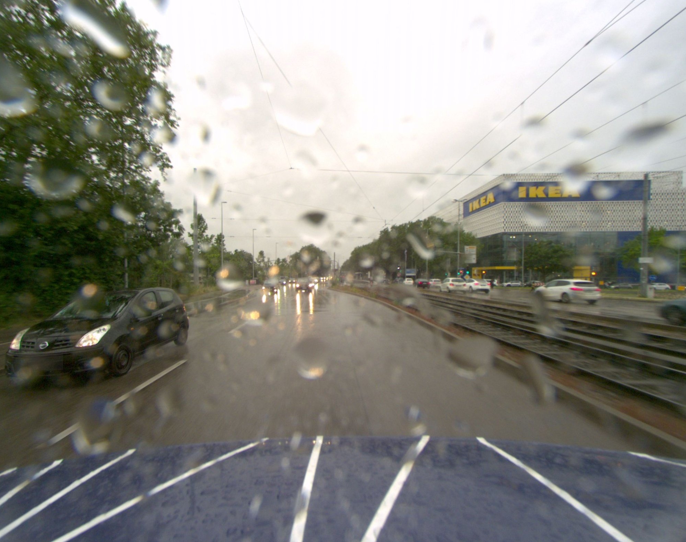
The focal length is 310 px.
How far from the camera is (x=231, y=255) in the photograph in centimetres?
4629

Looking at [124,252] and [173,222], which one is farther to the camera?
[173,222]

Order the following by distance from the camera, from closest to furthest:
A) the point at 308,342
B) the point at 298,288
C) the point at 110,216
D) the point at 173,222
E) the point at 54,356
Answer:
1. the point at 54,356
2. the point at 308,342
3. the point at 110,216
4. the point at 173,222
5. the point at 298,288

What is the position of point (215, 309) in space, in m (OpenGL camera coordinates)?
(-7.34, -2.20, -17.35)

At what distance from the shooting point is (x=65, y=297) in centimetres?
1158

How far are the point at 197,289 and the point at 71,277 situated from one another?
15772 mm

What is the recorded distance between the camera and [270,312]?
48.7ft

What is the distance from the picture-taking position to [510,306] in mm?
18633

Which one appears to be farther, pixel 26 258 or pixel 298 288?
pixel 298 288

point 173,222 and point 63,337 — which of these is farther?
point 173,222

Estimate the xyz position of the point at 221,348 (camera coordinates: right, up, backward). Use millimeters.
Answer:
(-2989, -1883, -7342)

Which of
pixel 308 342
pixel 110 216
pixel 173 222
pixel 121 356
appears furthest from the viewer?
pixel 173 222

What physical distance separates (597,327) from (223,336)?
13533 mm

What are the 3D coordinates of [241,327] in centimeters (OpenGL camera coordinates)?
(-357, -196, -1058)

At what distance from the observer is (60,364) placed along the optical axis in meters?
4.31

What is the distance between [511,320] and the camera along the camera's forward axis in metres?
15.1

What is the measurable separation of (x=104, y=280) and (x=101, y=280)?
236mm

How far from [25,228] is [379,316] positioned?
46.0 ft

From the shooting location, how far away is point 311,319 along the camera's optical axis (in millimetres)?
11889

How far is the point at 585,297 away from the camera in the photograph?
20.2 metres

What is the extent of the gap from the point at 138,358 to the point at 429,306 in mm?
17654

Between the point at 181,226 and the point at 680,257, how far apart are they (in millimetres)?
104395

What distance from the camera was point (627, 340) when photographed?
10005 millimetres
